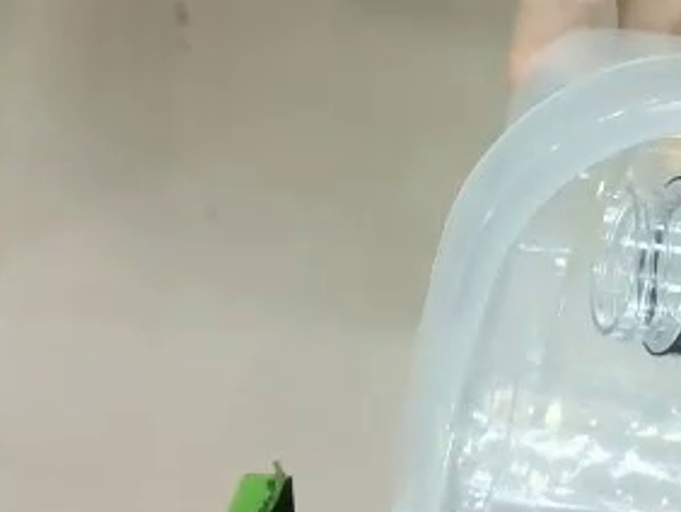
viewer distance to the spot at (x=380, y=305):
16 in
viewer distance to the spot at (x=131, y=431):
18 in
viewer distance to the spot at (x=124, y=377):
17 in
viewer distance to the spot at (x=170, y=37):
14 in
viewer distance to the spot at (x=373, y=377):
17 in
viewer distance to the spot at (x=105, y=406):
18 in
